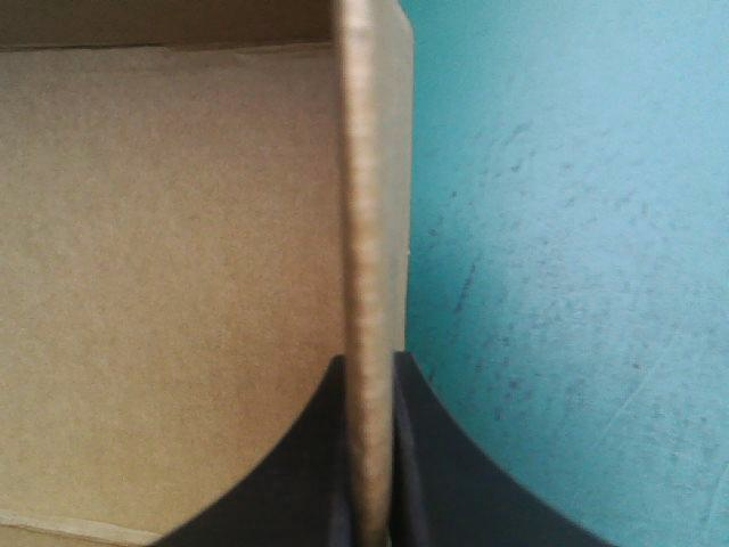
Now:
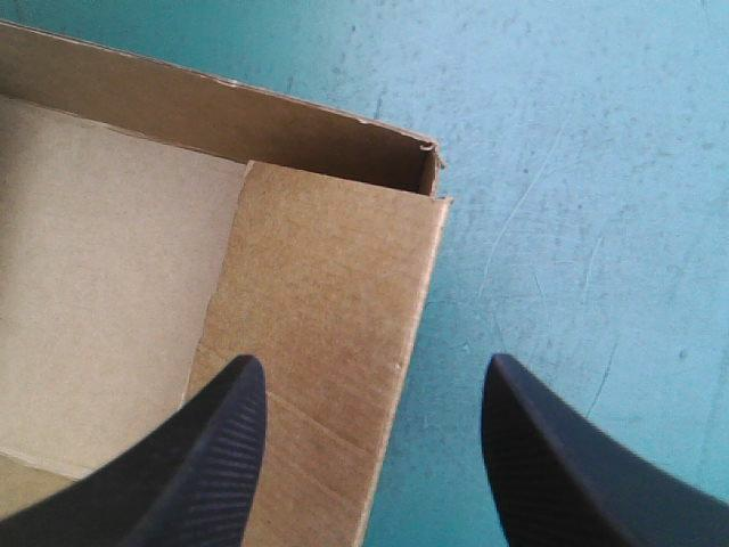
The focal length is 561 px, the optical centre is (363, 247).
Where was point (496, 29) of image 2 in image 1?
[608, 206]
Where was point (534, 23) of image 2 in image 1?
[654, 203]
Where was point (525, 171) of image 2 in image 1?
[635, 366]
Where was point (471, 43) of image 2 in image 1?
[578, 219]
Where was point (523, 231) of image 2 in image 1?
[629, 438]
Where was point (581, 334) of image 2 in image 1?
out of view
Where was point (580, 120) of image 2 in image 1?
[707, 315]
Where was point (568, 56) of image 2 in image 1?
[695, 242]
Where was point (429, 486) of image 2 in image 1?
out of view
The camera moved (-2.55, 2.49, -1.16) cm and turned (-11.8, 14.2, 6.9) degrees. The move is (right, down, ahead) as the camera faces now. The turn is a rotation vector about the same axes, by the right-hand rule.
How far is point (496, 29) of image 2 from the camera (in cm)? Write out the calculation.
Same point in image 1: (608, 206)
Lens distortion: small
Corrected for the turn = (608, 206) rotated by (11.8, -14.2, -6.9) degrees = (449, 73)
Parallax in x = 449 − 496 = -47 px
Pixels from centre = 449 − 363 = 86 px
Depth = (focal length × move right − pixels from centre × move ahead) ÷ parallax = (561 × (-2.55) − 86 × (-1.16)) ÷ (-47) = (-1430.55 − (-99.76)) ÷ (-47) = -1330.79 ÷ (-47) = 28.3 cm
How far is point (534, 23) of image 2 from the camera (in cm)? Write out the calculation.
Same point in image 1: (654, 203)
Lens distortion: small
Corrected for the turn = (654, 203) rotated by (11.8, -14.2, -6.9) degrees = (489, 67)
Parallax in x = 489 − 534 = -45 px
Pixels from centre = 489 − 363 = 126 px
Depth = (focal length × move right − pixels from centre × move ahead) ÷ parallax = (561 × (-2.55) − 126 × (-1.16)) ÷ (-45) = (-1430.55 − (-146.16)) ÷ (-45) = -1284.39 ÷ (-45) = 28.5 cm
